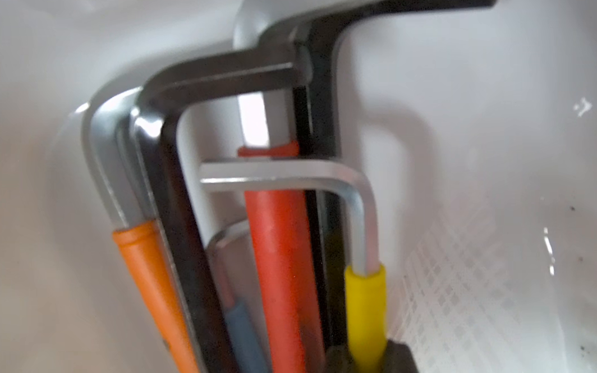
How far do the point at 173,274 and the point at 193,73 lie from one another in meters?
0.042

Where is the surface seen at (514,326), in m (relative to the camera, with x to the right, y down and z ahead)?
(0.069, 0.042, 0.113)

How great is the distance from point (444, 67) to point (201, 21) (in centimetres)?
5.5

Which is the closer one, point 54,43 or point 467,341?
point 54,43

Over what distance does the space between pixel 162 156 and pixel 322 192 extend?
0.035 m

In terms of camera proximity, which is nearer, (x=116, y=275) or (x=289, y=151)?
(x=289, y=151)

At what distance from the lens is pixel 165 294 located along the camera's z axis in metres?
0.096

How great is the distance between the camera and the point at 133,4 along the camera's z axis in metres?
0.083

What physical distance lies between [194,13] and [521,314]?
0.120 meters

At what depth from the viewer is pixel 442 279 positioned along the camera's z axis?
109 millimetres

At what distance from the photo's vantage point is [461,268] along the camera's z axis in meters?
0.107

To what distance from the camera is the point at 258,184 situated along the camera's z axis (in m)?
0.080

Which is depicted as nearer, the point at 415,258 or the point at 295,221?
the point at 295,221

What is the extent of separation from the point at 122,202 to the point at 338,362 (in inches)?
2.32

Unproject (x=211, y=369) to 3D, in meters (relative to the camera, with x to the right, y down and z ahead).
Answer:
(-0.019, 0.040, 0.096)

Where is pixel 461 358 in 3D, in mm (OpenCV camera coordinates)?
(53, 52, 118)

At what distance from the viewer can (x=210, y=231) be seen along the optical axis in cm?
10.1

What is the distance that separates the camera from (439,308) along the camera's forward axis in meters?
0.113

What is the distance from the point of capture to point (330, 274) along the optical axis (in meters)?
0.096

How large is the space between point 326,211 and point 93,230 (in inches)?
2.22

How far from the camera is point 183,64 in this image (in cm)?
7.7
